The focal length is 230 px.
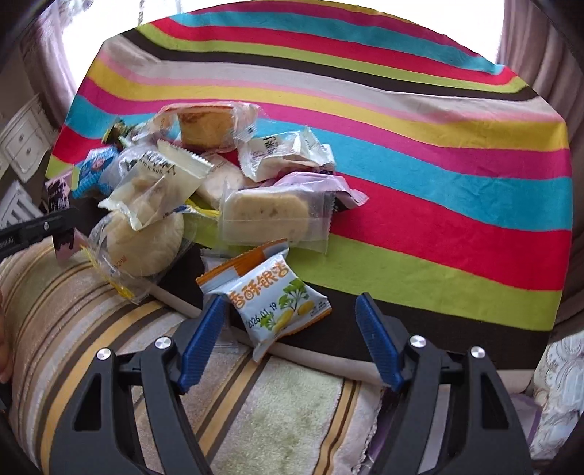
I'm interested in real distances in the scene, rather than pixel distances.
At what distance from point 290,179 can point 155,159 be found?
98mm

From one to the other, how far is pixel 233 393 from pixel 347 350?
7.6 cm

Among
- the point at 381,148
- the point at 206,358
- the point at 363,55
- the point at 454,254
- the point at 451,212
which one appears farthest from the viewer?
the point at 363,55

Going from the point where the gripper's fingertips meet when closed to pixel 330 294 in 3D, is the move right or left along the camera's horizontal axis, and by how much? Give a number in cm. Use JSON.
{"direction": "right", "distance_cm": 2.6}

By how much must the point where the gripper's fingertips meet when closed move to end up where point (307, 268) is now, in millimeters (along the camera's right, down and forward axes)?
(11, -17, 30)

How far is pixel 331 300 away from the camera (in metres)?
0.148

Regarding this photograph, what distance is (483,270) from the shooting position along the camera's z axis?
15.7cm

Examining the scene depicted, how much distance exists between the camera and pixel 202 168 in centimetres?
12.1

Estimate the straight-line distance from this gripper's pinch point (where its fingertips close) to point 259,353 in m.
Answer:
0.036

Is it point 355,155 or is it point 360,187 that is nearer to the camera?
point 360,187

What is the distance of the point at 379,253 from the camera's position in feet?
0.542

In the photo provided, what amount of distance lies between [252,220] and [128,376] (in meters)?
0.119

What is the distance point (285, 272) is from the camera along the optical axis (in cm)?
12.2

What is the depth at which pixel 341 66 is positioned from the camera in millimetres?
318

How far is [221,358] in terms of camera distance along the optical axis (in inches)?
4.59

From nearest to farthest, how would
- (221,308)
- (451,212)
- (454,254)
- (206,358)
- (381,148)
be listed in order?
(206,358), (221,308), (454,254), (451,212), (381,148)

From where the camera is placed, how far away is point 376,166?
0.211 meters

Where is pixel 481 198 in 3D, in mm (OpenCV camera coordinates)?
(219, -49, 188)

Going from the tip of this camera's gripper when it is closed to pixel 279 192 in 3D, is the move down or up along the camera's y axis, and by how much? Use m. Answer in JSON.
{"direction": "up", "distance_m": 0.069}

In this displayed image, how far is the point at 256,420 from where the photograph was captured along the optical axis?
0.293 ft

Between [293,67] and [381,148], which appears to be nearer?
[381,148]

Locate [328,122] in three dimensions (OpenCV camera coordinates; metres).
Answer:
(0.045, -0.145, 0.247)

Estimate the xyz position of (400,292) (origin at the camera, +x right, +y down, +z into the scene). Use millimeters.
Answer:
(81, 38, 151)

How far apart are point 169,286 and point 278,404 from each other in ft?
0.365

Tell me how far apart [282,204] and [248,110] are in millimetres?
108

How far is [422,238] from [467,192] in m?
0.106

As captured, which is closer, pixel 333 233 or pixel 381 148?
pixel 333 233
